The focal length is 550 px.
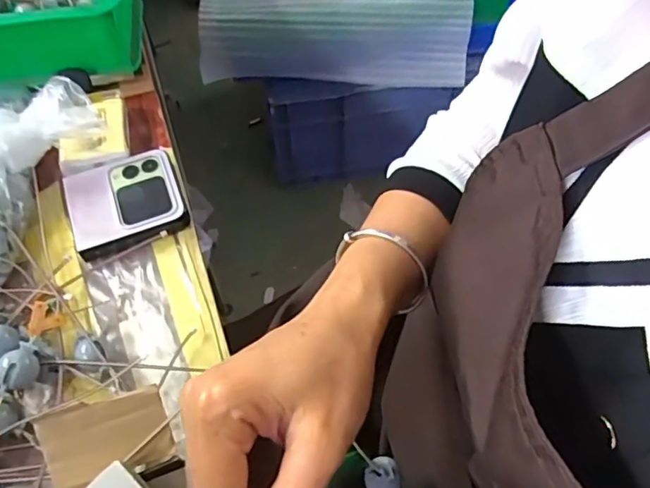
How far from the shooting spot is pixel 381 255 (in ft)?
0.946

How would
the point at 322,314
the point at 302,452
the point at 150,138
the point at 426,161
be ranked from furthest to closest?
the point at 150,138 > the point at 426,161 > the point at 322,314 > the point at 302,452

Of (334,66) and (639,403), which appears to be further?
(334,66)

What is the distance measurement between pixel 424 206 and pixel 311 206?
96.5 cm

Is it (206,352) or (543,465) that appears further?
(206,352)

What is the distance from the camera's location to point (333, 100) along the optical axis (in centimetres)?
110.4

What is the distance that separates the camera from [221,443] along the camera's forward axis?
20.9cm

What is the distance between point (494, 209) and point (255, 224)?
42.49 inches

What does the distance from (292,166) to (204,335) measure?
0.901 metres

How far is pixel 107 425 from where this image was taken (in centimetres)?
32.8

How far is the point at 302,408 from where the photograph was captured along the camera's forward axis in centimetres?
21.7

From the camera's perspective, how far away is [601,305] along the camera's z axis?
0.205 m

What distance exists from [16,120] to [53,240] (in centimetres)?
9.8

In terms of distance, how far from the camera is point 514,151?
0.780 ft

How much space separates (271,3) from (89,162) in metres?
0.660

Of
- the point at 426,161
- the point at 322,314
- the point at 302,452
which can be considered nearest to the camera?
the point at 302,452

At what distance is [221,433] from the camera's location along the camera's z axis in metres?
0.210

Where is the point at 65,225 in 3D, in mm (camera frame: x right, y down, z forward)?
(-216, -16, 456)

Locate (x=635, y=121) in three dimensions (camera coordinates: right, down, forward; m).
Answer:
(0.113, -0.044, 0.198)

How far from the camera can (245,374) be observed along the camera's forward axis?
0.222m

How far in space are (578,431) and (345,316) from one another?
0.343 ft

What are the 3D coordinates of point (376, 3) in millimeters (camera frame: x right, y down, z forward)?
(97, -449, 1021)

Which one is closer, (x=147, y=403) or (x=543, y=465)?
(x=543, y=465)
